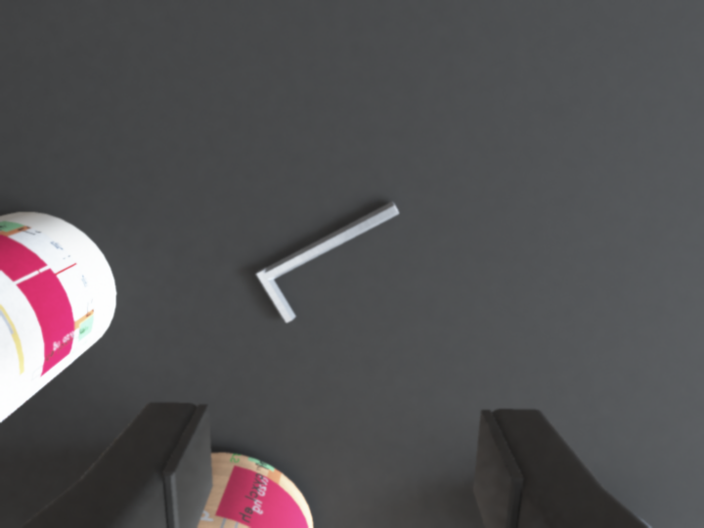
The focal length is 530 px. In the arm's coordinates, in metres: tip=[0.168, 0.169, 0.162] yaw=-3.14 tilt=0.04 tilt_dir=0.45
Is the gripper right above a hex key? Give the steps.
Hex key: pixel (315, 251)
Where the gripper would land: (357, 286)
Offset right in the picture ≈ -0.014 m
Offset up in the picture ≈ 0.013 m
Picture right, in the arm's axes = (cos(yaw), sin(yaw)) = (cos(-3.14), sin(-3.14)) = (-1.000, -0.002)
Picture up, in the arm's axes = (-sin(yaw), cos(yaw)) = (0.002, -1.000)
Move = offset right * picture right + offset up * picture up = -0.014 * (-1.000, -0.002) + 0.013 * (0.002, -1.000) = (0.014, -0.013) m
Goal = tip + move = (0.168, 0.169) + (0.014, -0.013) = (0.182, 0.156) m
Distance to move = sqrt(0.014^2 + (-0.013)^2) = 0.019 m
Lined up (within 0.02 m)? 0.019 < 0.02, so yes
